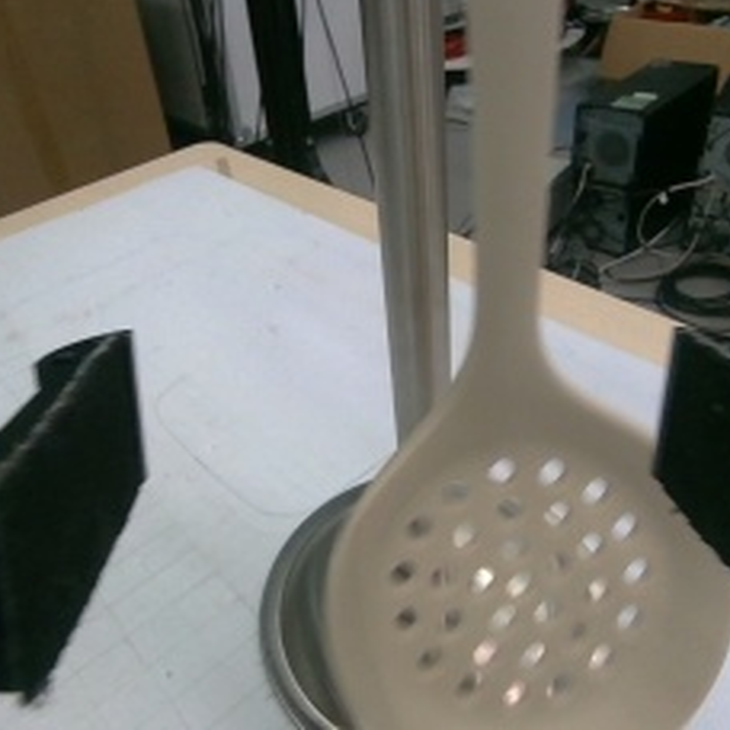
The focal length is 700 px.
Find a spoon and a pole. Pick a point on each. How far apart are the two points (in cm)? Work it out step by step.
Spoon: at (520, 587), depth: about 15.8 cm
Pole: at (405, 203), depth: about 17.8 cm
Difference in the image plane: about 9.4 cm
Depth difference = 17.8 - 15.8 = 2.0 cm
Total distance = sqrt(difference in the image plane^2 + depth difference^2) = sqrt(9.4^2 + 2.0^2) = 9.6 cm
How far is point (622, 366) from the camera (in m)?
0.404
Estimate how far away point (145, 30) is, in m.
2.303
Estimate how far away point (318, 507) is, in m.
0.347
